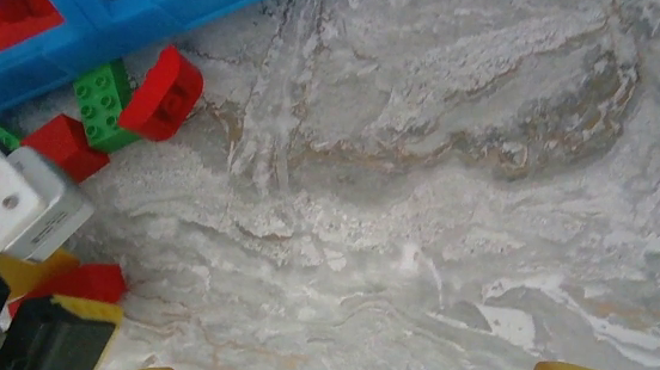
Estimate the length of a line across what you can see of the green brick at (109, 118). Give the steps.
Real span ~ 5.9 cm
Edge pixels: (96, 68), (118, 149)
Span in pixels = sqrt((118 - 96)**2 + (149 - 68)**2) = 84 px
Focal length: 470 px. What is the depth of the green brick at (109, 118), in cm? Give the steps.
Distance = focal length * real span / span in pixels = 470 * 5.9 / 84 = 33.0 cm
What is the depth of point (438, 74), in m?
0.299
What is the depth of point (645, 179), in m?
0.266
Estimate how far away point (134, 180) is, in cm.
33.1
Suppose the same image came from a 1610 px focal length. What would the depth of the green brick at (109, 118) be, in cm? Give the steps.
Distance = focal length * real span / span in pixels = 1610 * 5.9 / 84 = 113.1 cm
